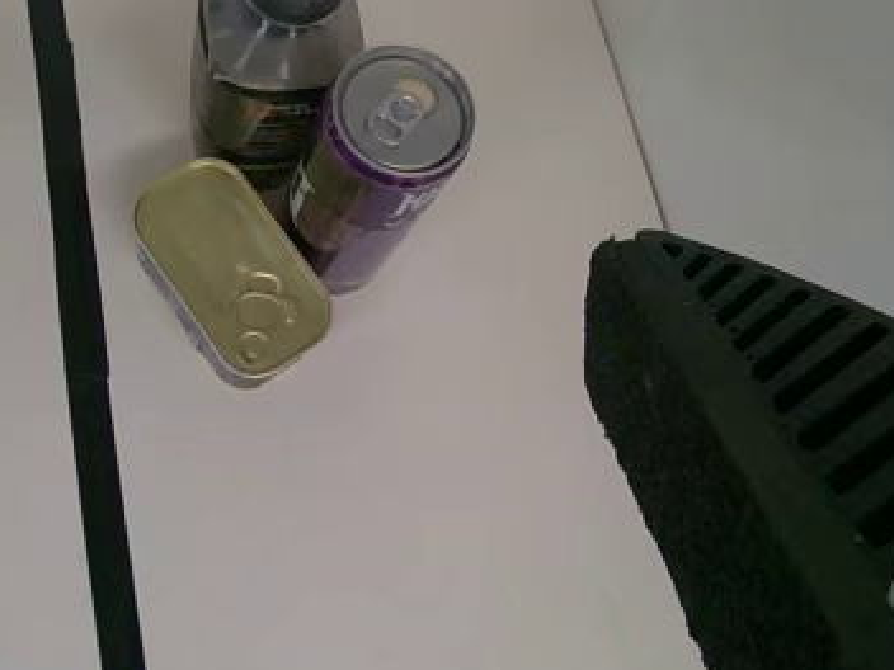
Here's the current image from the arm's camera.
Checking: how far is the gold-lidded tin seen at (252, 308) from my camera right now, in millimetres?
~438 millimetres.
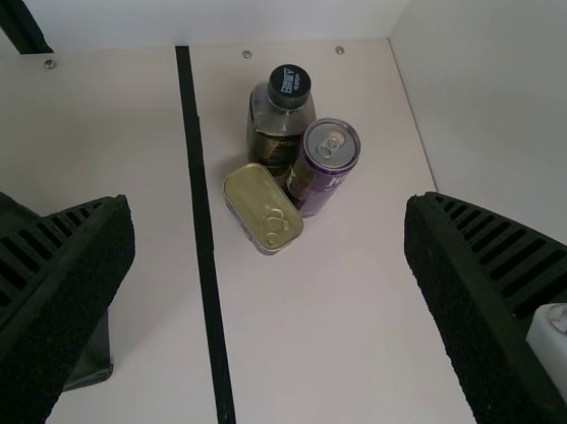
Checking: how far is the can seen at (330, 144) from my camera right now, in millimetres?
~368 millimetres.
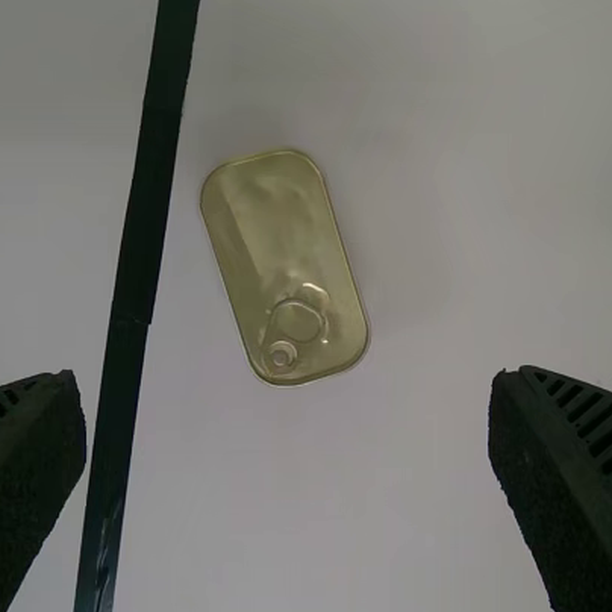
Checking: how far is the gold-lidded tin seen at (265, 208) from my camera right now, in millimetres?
~253 millimetres.
